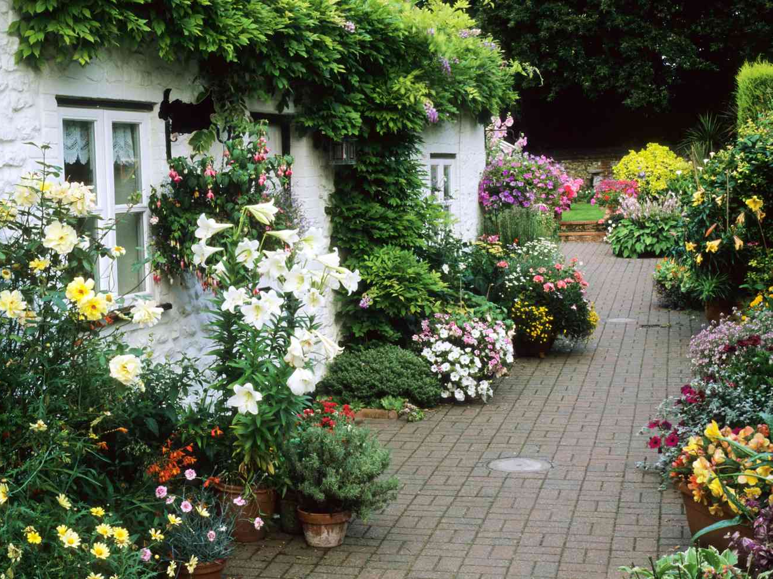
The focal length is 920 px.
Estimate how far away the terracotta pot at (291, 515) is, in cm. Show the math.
Endpoints: (287, 491), (295, 534)
Real span ~ 25.9 cm
Span in pixels = sqrt((295 - 287)**2 + (534 - 491)**2) = 44 px
Distance from the camera = focal length * real span / span in pixels = 920 * 25.9 / 44 = 541.5 cm
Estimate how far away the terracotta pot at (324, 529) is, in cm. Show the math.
Endpoints: (298, 514), (351, 514)
Real span ~ 30.8 cm
Span in pixels = 351 - 298 = 53 px
Distance from the camera = focal length * real span / span in pixels = 920 * 30.8 / 53 = 534.6 cm
